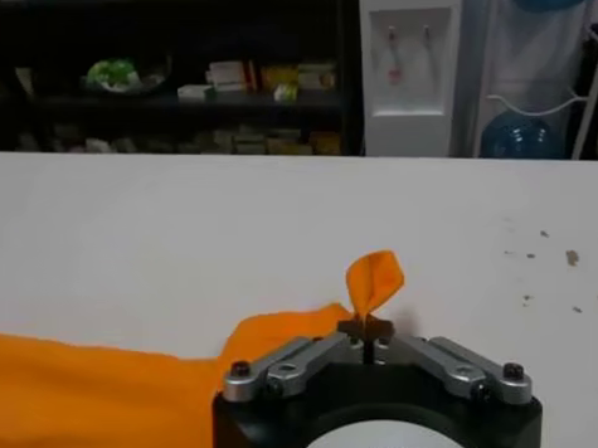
In this image, the depth of the surface at (562, 276) is roughly 0.28 m.
Of the surface at (13, 398) and the surface at (286, 145), nearest the camera position is the surface at (13, 398).
The distance between the lens and the surface at (428, 100) is 1.33 m.
The surface at (443, 79) is at a depth of 1.28 m.
Relative to the camera, the surface at (283, 50) sits at a depth of 1.70 m.
A string stretched from the surface at (173, 45) to the surface at (286, 145) would measure 0.63 m.
Relative to the camera, the surface at (173, 45) sits at a depth of 1.83 m.
